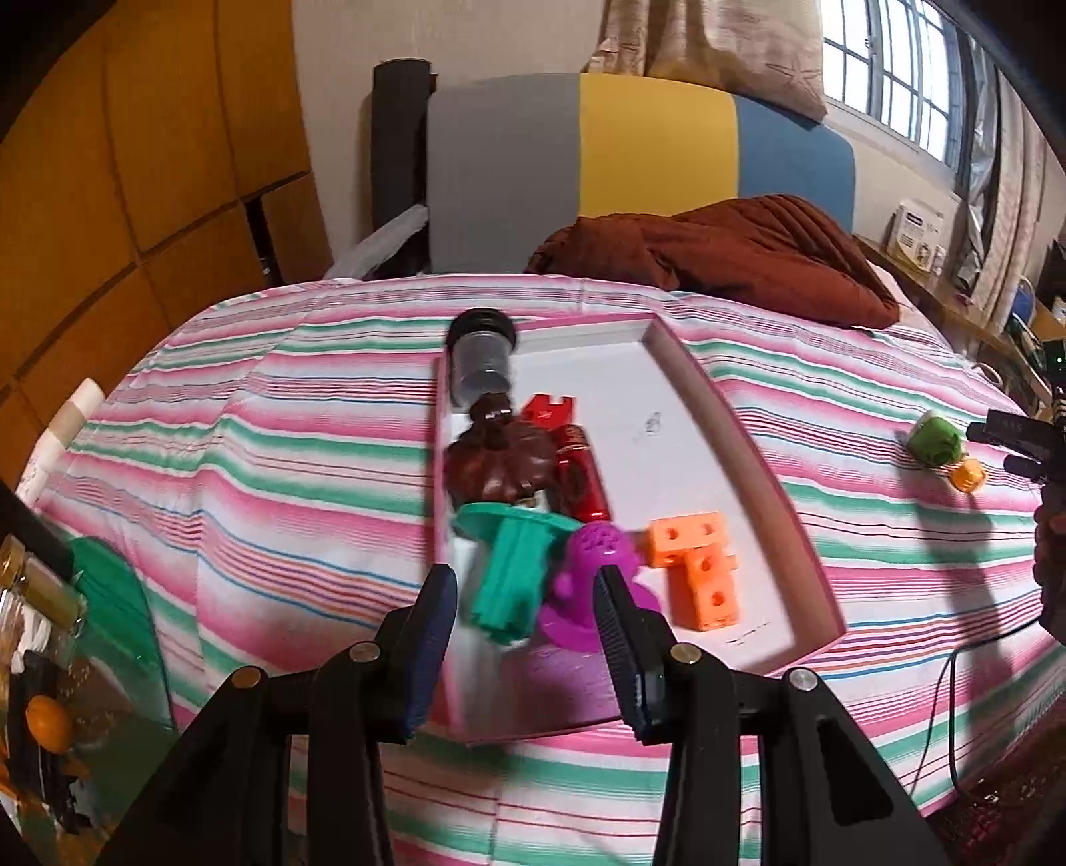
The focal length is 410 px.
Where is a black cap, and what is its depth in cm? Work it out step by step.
Position in the image: (475, 320)
Edge pixels: (448, 330), (514, 328)
Size in the image = √((514 - 448)² + (330 - 328)²) = 66 px
Physical size ≈ 5.1 cm
Depth = focal length · physical size / size in the image = 410 · 5.1 / 66 = 31.7 cm
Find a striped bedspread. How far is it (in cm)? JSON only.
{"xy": [253, 467], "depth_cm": 28.0}
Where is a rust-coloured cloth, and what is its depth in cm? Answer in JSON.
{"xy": [779, 254], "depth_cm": 43.1}
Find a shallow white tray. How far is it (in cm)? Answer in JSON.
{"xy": [671, 446], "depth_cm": 26.3}
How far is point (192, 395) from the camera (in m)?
0.364
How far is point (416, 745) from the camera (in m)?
0.151
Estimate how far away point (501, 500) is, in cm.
20.9
